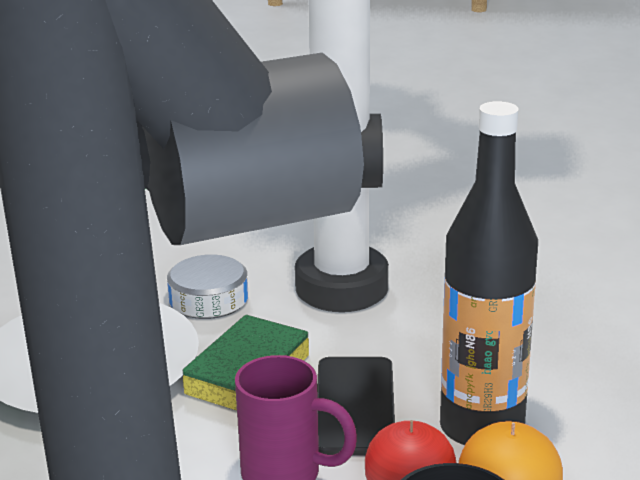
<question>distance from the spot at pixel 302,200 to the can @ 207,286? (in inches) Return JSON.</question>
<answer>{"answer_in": 22.3}</answer>
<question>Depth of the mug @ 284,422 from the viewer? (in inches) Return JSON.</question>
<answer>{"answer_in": 38.0}</answer>
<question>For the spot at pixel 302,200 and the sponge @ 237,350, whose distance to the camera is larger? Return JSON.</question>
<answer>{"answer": "sponge @ 237,350"}</answer>
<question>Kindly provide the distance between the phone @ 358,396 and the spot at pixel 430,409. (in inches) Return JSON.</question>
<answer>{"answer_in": 2.6}</answer>
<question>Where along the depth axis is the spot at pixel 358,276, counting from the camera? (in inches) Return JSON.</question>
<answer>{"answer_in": 49.4}</answer>
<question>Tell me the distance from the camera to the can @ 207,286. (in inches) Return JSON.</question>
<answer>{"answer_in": 48.9}</answer>
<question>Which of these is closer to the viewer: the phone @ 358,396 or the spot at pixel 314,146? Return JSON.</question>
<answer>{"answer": "spot at pixel 314,146"}</answer>
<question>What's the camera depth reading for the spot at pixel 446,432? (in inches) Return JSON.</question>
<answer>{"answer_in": 42.0}</answer>
